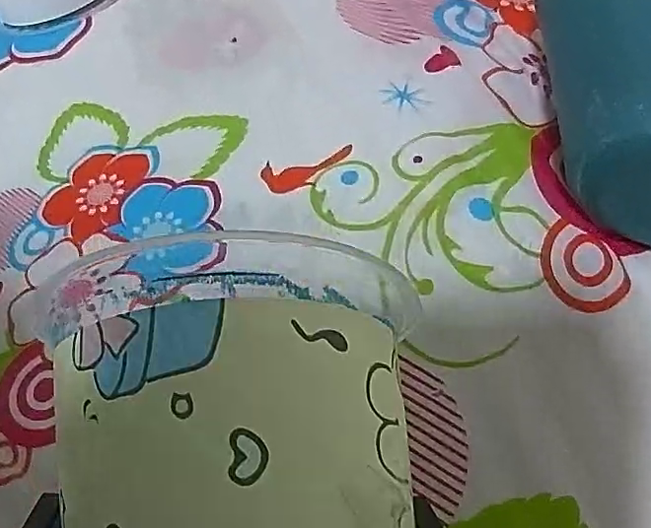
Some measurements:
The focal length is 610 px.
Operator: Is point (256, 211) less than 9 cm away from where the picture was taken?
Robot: no
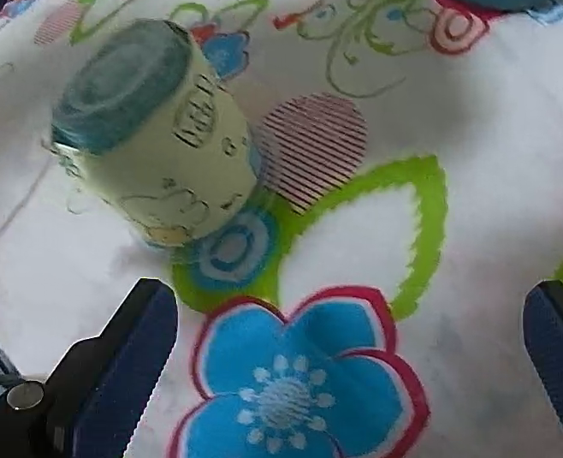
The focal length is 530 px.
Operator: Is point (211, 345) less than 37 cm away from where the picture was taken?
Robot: yes
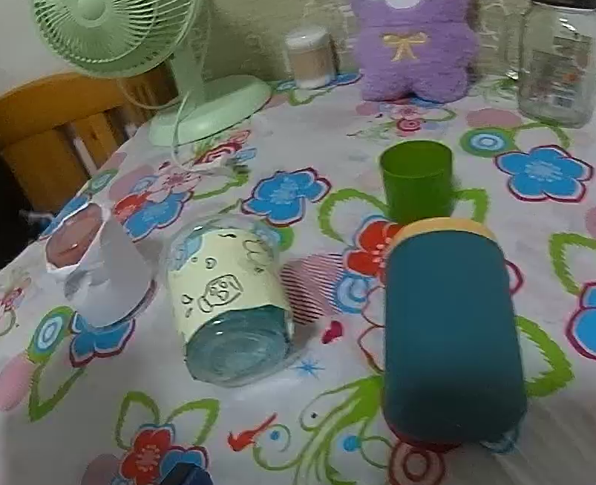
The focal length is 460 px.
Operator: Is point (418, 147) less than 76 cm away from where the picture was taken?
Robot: yes
